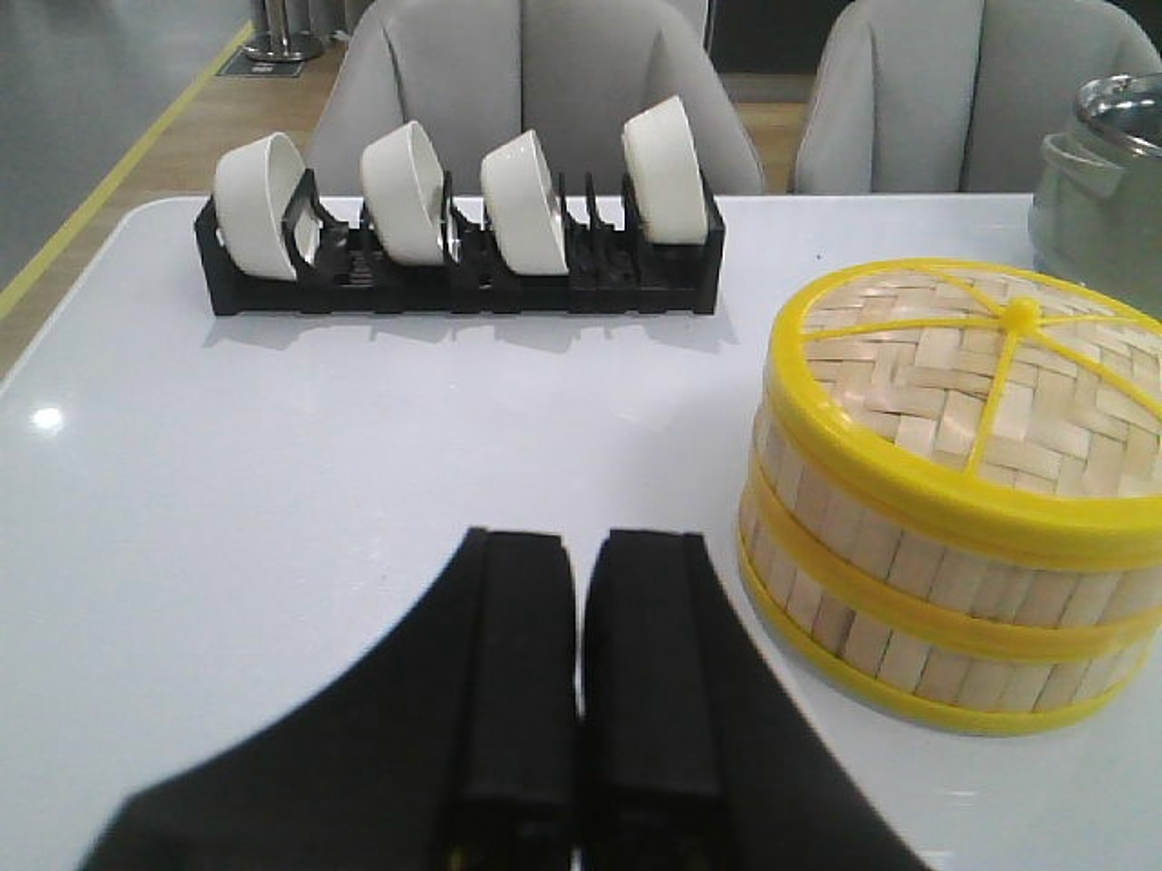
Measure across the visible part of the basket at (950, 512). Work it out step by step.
True span ≈ 24.5 cm
Edges: (950, 260), (950, 726)
Span in pixels = 726 - 260 = 466 px
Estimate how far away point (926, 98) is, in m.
1.05
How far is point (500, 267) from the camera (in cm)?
72.0
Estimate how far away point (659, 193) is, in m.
0.69
